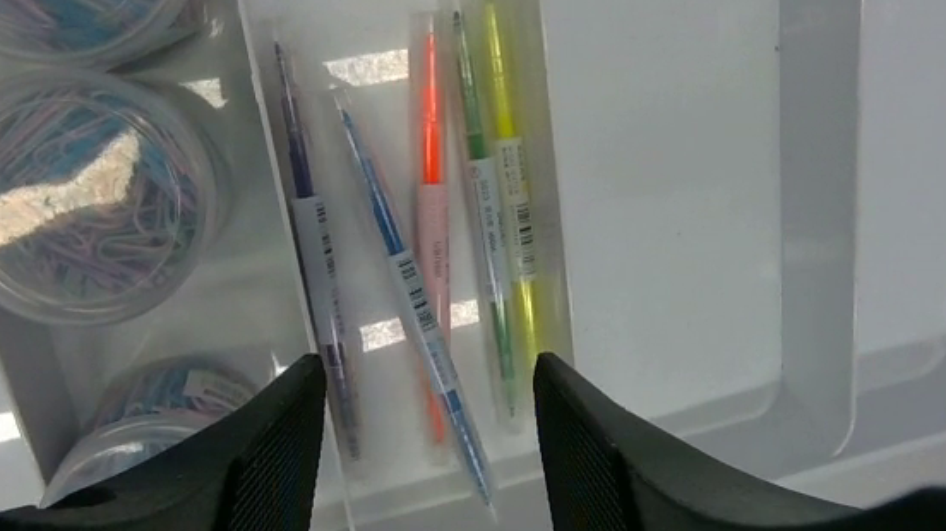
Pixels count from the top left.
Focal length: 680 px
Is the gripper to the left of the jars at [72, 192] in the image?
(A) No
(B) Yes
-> (A) No
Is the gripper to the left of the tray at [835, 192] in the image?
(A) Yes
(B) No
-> (A) Yes
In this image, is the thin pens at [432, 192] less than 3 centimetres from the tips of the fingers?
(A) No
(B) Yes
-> (A) No
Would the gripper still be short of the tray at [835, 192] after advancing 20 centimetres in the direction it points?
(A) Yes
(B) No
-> (B) No
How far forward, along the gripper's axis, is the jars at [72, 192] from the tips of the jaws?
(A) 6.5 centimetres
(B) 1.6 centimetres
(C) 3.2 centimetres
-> (C) 3.2 centimetres
